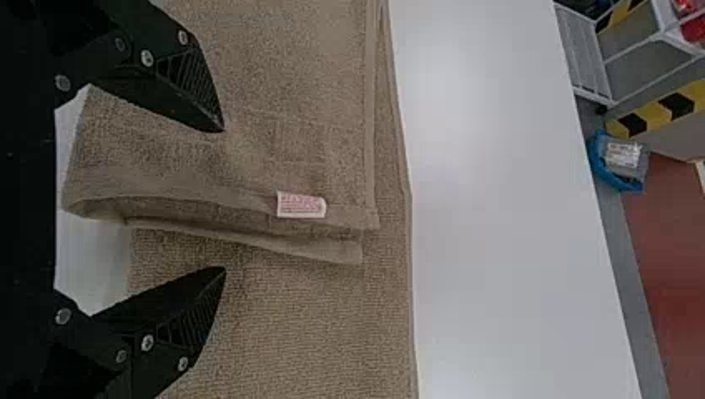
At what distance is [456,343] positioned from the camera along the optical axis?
0.255 m

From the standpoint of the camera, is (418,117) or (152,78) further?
(418,117)

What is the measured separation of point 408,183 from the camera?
0.873ft

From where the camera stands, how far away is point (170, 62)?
0.143m

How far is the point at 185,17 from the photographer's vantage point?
0.750ft

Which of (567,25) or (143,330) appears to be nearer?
(143,330)

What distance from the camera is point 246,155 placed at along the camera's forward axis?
216mm

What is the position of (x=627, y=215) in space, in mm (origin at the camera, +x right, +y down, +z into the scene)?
(1350, 87, 1790)

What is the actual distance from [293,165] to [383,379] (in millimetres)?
141

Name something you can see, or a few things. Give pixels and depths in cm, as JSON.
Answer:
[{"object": "white tag", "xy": [301, 205], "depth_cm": 21.4}]

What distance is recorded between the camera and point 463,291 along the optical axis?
27.0 cm

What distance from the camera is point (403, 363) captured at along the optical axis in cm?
22.3

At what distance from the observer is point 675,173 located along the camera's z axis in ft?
6.977

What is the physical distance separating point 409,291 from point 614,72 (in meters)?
2.284

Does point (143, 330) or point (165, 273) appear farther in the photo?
point (165, 273)

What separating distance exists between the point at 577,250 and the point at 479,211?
11.5 centimetres

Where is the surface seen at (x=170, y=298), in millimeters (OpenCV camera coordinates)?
(-83, 45, 160)

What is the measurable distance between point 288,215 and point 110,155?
0.097 metres
